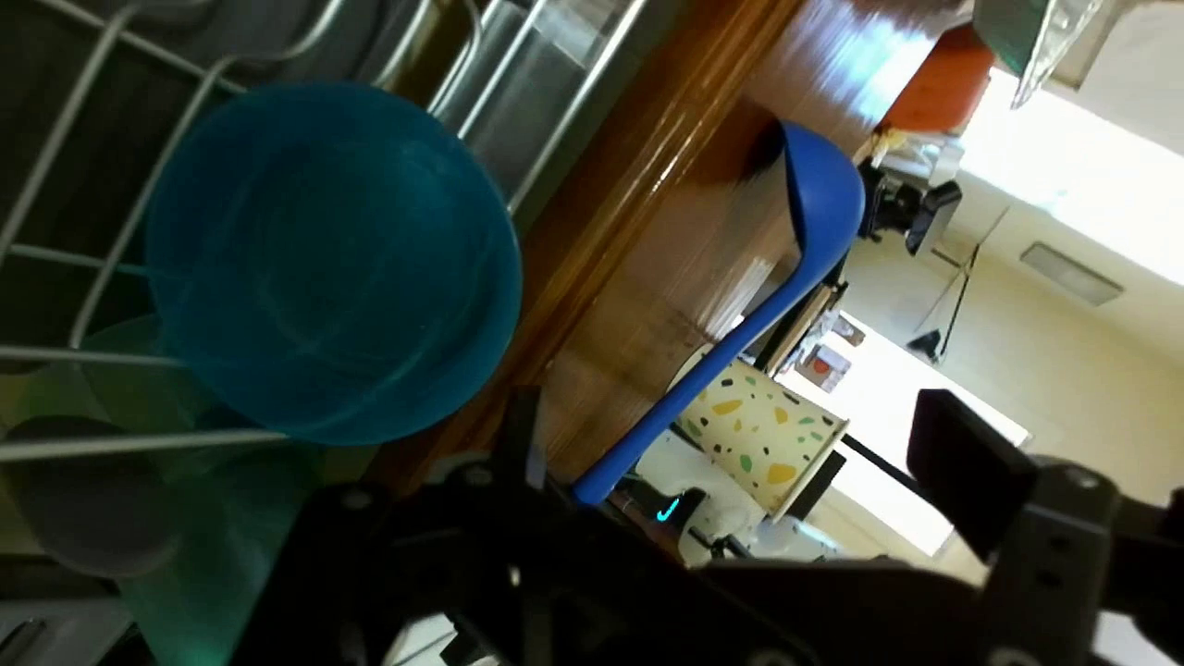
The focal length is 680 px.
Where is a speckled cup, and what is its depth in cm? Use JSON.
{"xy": [758, 425], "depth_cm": 44.4}
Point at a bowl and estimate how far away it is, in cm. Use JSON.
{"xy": [334, 260], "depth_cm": 26.2}
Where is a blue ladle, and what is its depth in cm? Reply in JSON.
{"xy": [721, 362], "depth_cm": 33.8}
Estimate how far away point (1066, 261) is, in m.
3.441
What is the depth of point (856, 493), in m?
3.983
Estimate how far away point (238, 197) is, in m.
0.242
